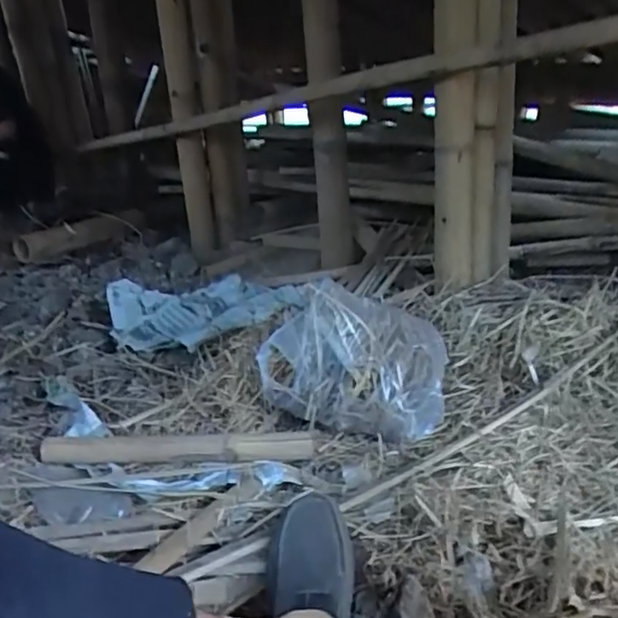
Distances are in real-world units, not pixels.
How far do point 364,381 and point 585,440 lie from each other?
352mm

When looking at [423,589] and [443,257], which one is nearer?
[423,589]

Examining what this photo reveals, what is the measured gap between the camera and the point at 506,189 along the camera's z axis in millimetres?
1471

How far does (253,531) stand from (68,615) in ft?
1.179

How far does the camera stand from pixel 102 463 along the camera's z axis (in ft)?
3.220

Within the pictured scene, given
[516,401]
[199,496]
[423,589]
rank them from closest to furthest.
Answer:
1. [423,589]
2. [199,496]
3. [516,401]

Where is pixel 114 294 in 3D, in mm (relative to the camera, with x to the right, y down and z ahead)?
(-479, -37, 1499)

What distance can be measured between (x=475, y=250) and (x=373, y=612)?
89.5 cm

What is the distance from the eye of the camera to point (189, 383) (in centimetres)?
113.2

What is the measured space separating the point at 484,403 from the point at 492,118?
2.006 ft

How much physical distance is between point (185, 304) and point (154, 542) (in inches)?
31.04

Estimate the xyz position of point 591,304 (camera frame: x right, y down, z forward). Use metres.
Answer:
(0.529, -0.009, 1.138)

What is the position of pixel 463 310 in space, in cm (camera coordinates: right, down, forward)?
(32.0, 0.3, 125.7)

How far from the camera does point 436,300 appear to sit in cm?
136.3

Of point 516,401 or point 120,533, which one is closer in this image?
point 120,533

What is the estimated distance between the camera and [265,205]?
2.344 metres

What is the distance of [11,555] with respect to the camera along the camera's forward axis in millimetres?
458

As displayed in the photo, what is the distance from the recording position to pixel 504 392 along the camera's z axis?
3.435 feet

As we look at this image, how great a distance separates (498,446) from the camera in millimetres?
911

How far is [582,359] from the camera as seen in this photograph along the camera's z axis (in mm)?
1081

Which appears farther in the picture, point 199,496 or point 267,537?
point 199,496

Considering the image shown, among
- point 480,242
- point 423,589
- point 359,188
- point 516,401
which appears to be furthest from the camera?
point 359,188

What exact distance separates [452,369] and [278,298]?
0.508 m
